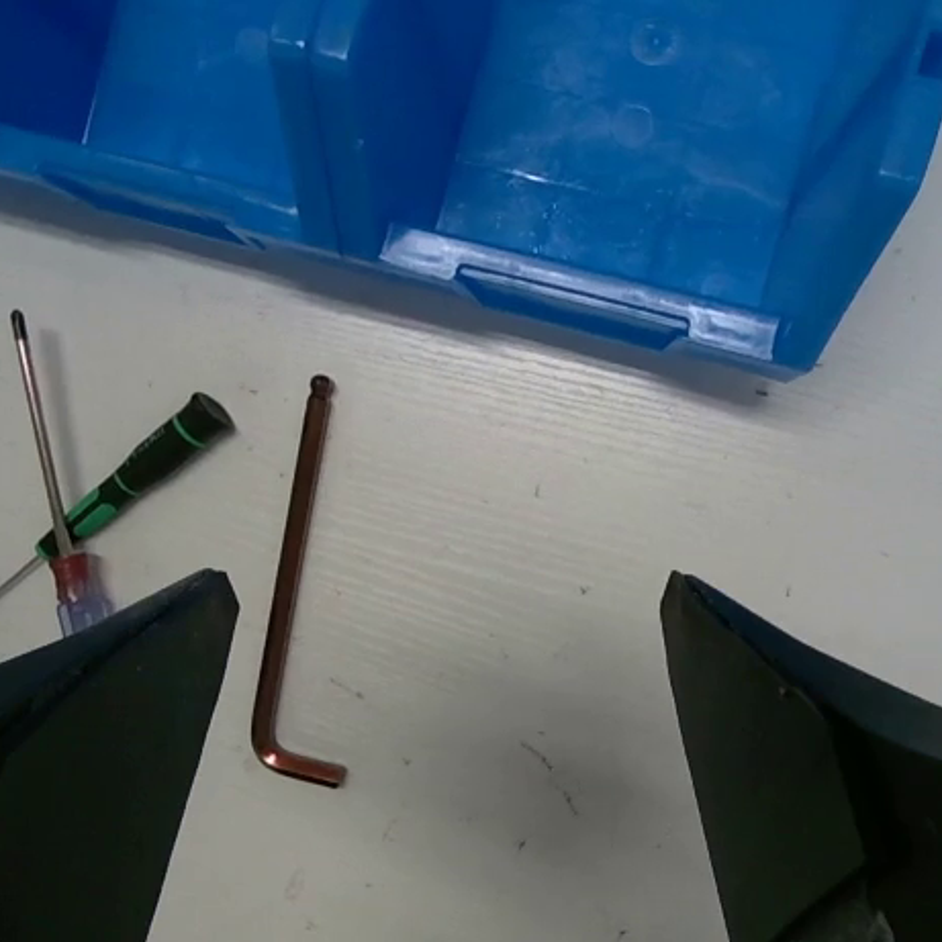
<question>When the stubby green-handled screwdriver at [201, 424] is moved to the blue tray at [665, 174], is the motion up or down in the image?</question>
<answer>up</answer>
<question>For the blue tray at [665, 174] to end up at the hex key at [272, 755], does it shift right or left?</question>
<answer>left</answer>
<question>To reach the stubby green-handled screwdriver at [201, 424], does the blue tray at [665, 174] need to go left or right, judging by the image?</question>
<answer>left</answer>
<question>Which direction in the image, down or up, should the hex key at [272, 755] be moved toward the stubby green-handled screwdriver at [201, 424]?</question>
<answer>up</answer>
